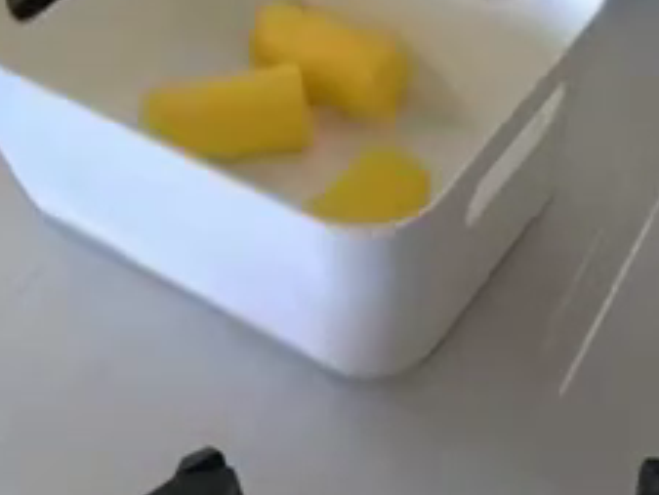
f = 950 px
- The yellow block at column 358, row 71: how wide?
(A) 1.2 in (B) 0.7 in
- (A)
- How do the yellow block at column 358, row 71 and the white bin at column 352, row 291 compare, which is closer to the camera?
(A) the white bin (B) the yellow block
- (A)
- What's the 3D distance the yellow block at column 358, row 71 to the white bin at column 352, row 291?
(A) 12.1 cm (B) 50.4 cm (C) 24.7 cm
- (A)
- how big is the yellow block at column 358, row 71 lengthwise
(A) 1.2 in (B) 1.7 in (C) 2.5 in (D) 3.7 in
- (C)
